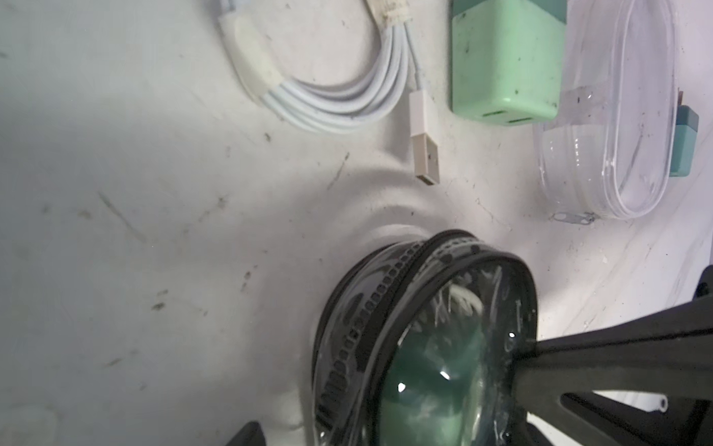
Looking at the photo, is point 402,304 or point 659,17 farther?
point 659,17

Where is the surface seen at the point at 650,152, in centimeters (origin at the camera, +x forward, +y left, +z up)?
(16.4, -15.2, 3.4)

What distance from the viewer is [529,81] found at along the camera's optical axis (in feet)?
0.384

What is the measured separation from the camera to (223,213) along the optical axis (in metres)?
0.092

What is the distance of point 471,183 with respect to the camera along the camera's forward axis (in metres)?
0.144

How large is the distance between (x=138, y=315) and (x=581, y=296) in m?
0.239

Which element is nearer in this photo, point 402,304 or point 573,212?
point 402,304

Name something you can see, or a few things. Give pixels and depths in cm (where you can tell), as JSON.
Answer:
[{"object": "coiled white cable", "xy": [322, 52]}, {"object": "empty clear case", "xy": [612, 104]}, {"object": "loose mint-green charger", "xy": [506, 47], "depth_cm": 11.2}]

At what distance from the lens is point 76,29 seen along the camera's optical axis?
0.252ft

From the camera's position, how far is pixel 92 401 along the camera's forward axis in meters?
0.080

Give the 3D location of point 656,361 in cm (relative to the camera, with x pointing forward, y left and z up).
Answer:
(9.2, -9.1, -3.9)

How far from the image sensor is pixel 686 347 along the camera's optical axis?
3.62 inches

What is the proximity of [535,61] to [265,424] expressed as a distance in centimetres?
14.1

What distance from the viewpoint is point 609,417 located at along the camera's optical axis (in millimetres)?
110

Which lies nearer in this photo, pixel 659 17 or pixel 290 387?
pixel 290 387

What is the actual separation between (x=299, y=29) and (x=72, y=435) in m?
0.105

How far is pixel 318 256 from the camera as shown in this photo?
0.351ft

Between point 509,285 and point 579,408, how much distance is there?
53 millimetres
